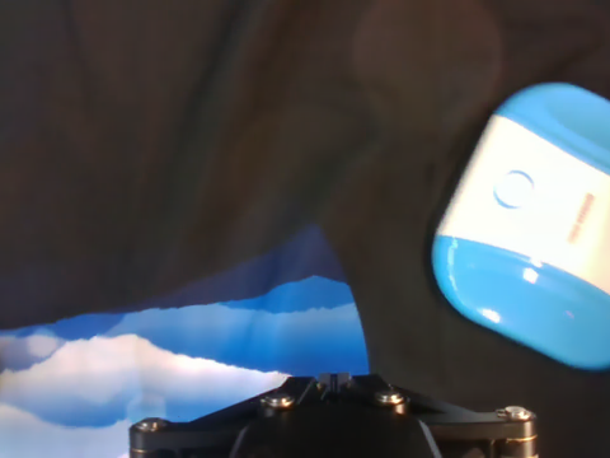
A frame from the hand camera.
Question: Give me the range from the camera to the spot at pixel x=264, y=162.
Answer: 39 cm

Question: How far away does the spot at pixel x=547, y=406 sit from the point where this was shot?
Answer: 38 cm

Question: What's the distance from my viewpoint to the spot at pixel x=186, y=311?
Answer: 39 cm

Question: How far into the scene is the spot at pixel x=193, y=255, counting from the camera?
Answer: 39 cm

Question: Need depth of the spot at pixel x=60, y=294 from the camera.
Answer: 39 cm

Question: Camera-to-spot at pixel x=34, y=395 range?
Answer: 38 cm

Question: Find out if the spot at pixel x=154, y=220 is farther than 18 cm from the camera
Yes or no?
Answer: yes

